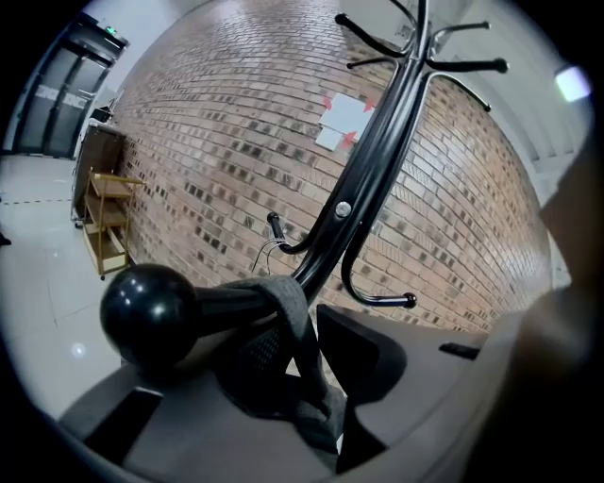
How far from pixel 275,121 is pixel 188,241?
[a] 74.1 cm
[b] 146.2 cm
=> a
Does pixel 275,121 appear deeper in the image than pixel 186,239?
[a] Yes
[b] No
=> b
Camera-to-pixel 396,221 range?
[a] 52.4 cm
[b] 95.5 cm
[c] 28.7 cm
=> a
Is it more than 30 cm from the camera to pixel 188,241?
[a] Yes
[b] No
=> a
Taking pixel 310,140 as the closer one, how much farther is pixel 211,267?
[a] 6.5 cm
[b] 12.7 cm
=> b
